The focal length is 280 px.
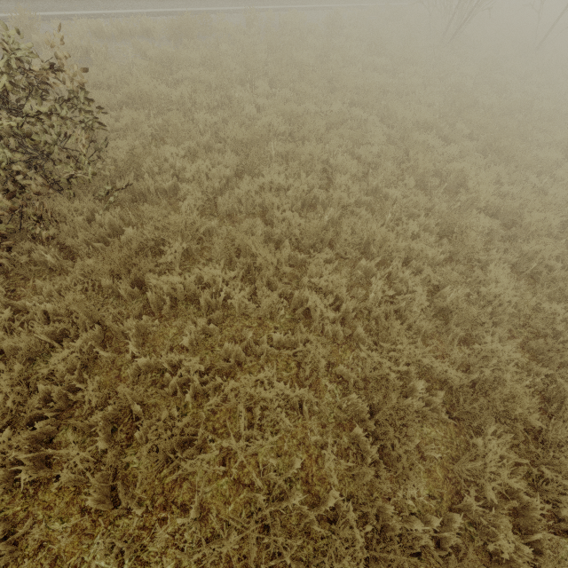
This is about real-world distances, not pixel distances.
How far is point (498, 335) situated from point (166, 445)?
15.0 ft

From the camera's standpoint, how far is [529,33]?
677 inches

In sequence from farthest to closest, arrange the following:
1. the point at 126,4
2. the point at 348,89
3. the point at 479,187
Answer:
the point at 126,4, the point at 348,89, the point at 479,187

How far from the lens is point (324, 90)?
8406mm

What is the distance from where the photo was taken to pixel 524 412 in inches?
126

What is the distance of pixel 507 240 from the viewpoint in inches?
229

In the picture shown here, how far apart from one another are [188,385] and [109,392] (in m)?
0.86

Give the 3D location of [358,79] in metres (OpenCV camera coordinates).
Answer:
(2.35, -6.50, 9.02)

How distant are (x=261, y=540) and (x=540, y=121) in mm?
12539

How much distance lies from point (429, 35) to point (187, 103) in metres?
14.5

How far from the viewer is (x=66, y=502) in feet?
8.61

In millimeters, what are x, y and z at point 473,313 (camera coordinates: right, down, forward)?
(2614, 410, 3918)

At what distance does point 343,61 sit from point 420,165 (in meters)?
6.90

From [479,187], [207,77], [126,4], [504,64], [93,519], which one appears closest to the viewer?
[93,519]

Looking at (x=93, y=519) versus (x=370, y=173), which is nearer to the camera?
(x=93, y=519)

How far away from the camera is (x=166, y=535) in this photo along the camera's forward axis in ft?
8.10

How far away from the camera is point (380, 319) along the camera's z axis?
4.17 metres

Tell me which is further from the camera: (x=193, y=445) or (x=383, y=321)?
(x=383, y=321)

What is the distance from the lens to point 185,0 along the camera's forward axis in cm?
1188

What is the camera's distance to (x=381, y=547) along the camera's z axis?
2455 mm

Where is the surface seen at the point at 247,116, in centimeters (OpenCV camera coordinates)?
(-92, -418, 710)

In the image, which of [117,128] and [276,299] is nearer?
[276,299]

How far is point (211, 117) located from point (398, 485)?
7419 millimetres
